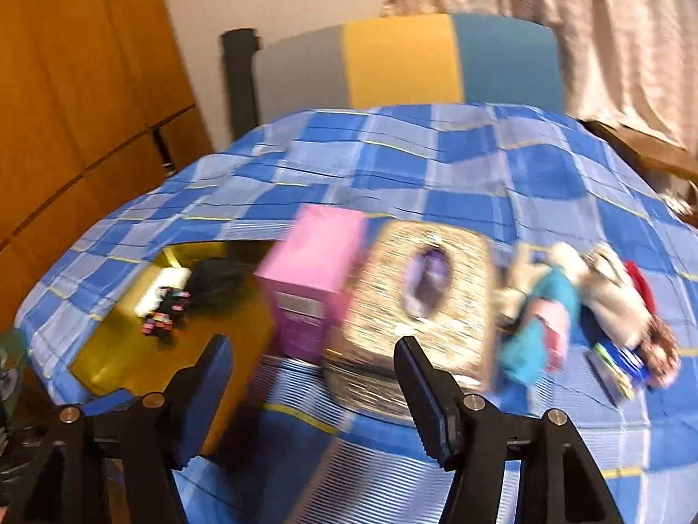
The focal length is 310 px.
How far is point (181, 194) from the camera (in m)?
0.80
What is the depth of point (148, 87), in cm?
110.6
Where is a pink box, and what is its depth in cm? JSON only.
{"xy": [302, 274], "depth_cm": 22.5}
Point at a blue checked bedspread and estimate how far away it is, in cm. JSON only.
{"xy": [330, 480], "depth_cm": 20.4}
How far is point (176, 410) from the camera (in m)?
0.07
